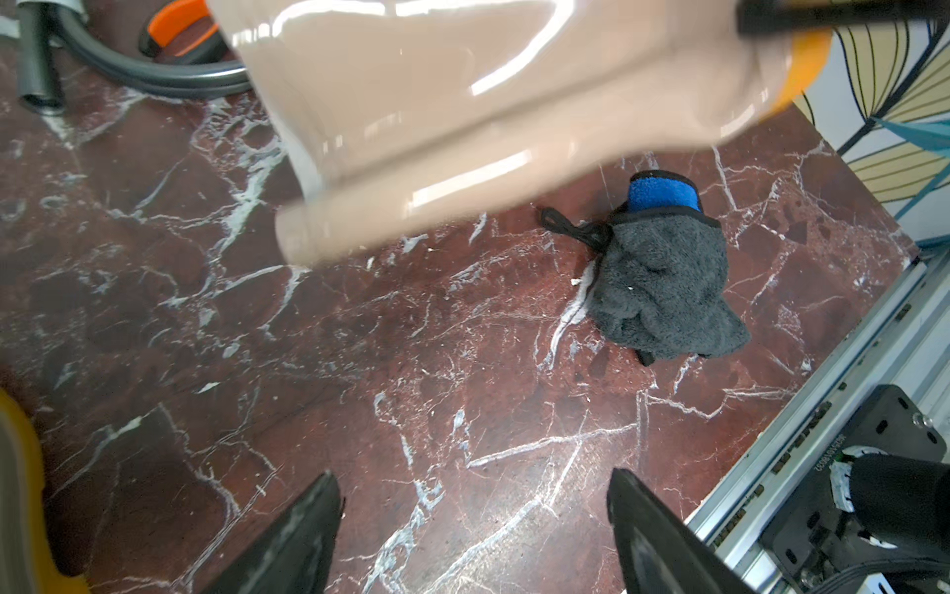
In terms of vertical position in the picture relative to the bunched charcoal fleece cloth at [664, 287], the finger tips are further down.
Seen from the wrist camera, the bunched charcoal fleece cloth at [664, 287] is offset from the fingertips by 13.6 cm right.
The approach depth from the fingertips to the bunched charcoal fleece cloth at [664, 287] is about 15.1 cm.
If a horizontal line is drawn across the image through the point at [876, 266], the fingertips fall below it.
